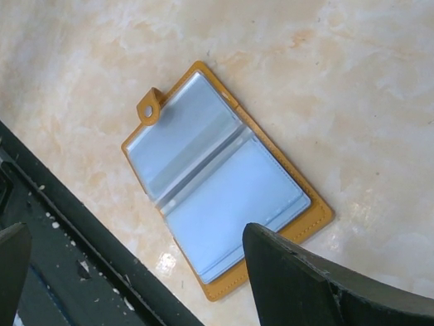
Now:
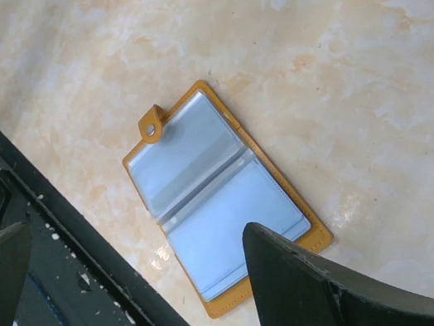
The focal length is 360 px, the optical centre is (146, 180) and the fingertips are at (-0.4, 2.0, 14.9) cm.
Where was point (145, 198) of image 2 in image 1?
[144, 182]
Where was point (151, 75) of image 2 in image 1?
[150, 60]
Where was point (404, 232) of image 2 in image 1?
[408, 205]
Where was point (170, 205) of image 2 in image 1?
[168, 187]
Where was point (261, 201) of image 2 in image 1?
[259, 179]
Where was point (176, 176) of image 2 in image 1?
[174, 157]
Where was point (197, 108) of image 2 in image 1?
[195, 89]
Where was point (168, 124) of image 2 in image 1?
[166, 107]
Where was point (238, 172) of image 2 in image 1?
[236, 150]
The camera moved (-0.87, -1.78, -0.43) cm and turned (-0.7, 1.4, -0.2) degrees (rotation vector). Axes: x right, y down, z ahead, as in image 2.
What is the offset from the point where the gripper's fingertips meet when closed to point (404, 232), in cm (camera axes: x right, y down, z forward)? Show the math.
Same point in image 1: (408, 205)
Lens distortion: small
Corrected for the turn = (408, 205) rotated by (0.7, -1.4, 0.2) degrees = (395, 201)
Parallax in y = 201 − 232 = -31 px
Pixels from centre = 201 − 180 = 21 px
Depth = (focal length × move down − pixels from centre × move ahead) ÷ parallax = (360 × (-1.78) − 21 × (-0.43)) ÷ (-31) = (-640.8 − (-9.03)) ÷ (-31) = -631.77 ÷ (-31) = 20.4 cm
Right of the camera ≈ 14.9 cm
Down from the camera ≈ 3.0 cm
Offset = (right, down, depth) − fingertips = (14.9, 3.0, 20.4) − (-0.4, 2.0, 14.9) = (15.3, 1.0, 5.5) cm
Between the fingers? no
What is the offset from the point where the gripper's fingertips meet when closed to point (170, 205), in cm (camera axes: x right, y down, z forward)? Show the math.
Same point in image 1: (168, 187)
Lens distortion: small
Corrected for the turn = (168, 187) rotated by (0.7, -1.4, 0.2) degrees = (159, 183)
Parallax in y = 183 − 205 = -22 px
Pixels from centre = 183 − 180 = 3 px
Depth = (focal length × move down − pixels from centre × move ahead) ÷ parallax = (360 × (-1.78) − 3 × (-0.43)) ÷ (-22) = (-640.8 − (-1.29)) ÷ (-22) = -639.51 ÷ (-22) = 29.1 cm
Right of the camera = (x − centre x) × depth ÷ focal length = (170 − 146) × 29.1 ÷ 360 = 1.9 cm
Down from the camera = (y − centre y) × depth ÷ focal length = (205 − 180) × 29.1 ÷ 360 = 2.0 cm
Offset = (right, down, depth) − fingertips = (1.9, 2.0, 29.1) − (-0.4, 2.0, 14.9) = (2.3, 0.0, 14.2) cm
Between the fingers? no
